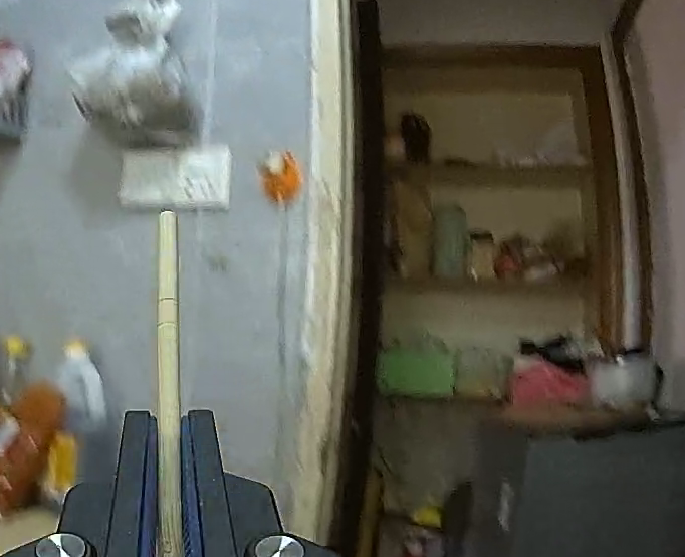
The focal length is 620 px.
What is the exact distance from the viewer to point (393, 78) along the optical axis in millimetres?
2263

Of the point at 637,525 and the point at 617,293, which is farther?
the point at 617,293

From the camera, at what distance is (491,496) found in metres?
1.340

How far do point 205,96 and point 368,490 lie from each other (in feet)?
4.419

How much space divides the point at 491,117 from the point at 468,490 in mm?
1315

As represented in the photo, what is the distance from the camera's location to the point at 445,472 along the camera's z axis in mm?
2050

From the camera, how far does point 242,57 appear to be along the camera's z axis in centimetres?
90.7

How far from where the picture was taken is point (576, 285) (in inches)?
81.93

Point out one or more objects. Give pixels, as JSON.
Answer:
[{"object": "wooden chopstick", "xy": [168, 322]}]

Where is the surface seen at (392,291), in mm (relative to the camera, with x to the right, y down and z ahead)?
(177, 44, 2180)

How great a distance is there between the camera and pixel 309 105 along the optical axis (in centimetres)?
88.5

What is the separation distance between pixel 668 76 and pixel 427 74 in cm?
97.0

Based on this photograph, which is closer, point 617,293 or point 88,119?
point 88,119

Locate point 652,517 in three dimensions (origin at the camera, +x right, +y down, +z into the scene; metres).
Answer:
(0.659, 0.459, 1.072)

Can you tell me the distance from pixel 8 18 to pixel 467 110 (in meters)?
1.675

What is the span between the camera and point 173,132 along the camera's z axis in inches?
34.44

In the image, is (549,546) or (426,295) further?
(426,295)

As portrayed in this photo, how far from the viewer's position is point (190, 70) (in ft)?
3.002
